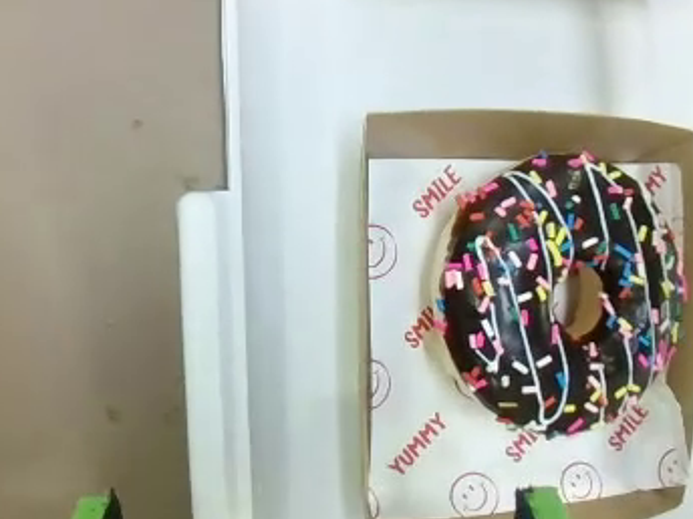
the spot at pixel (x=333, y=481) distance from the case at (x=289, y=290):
5.8 cm
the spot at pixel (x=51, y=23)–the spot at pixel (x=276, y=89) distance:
7.8 cm
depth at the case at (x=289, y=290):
20.7 cm
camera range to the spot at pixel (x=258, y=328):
20.5 cm
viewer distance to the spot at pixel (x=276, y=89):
20.6 cm
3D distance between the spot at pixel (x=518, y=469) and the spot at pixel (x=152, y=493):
11.5 cm
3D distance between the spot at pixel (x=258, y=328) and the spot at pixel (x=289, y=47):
8.2 cm
